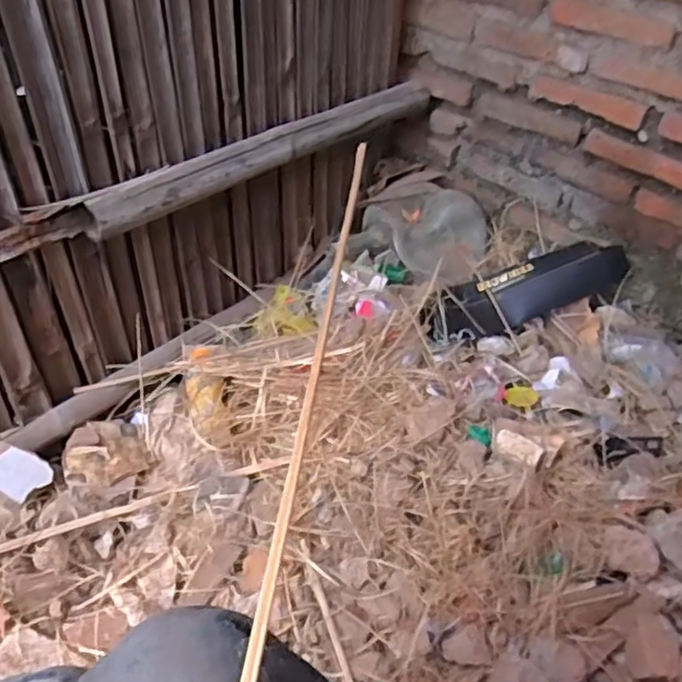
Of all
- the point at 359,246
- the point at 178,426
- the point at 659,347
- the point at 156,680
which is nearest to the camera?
the point at 156,680

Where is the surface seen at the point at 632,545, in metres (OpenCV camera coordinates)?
(0.383, 0.269, 0.880)

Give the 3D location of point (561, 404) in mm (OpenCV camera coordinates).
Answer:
(363, 105, 1104)

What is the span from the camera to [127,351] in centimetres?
109.0

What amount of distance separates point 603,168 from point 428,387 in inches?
21.28

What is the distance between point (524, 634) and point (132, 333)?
0.727 metres

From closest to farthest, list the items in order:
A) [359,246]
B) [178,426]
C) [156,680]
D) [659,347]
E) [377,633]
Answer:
[156,680]
[377,633]
[178,426]
[659,347]
[359,246]

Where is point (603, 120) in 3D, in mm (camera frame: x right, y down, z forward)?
(470, -394, 1198)

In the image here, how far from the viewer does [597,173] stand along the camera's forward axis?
4.089ft

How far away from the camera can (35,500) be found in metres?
0.917

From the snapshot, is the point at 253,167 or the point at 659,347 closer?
the point at 253,167

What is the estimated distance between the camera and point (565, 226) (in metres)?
1.315

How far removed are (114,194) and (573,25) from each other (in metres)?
0.836

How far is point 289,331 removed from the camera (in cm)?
117.3

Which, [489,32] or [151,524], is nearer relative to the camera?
[151,524]

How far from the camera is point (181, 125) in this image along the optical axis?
0.996m

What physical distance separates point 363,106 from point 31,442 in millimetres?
821

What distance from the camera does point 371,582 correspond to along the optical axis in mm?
856

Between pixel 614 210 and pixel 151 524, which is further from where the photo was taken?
pixel 614 210

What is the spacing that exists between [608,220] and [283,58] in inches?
26.42

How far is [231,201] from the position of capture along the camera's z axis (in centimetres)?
114.3

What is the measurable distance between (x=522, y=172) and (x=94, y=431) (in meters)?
0.944

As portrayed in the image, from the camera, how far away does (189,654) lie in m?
0.338
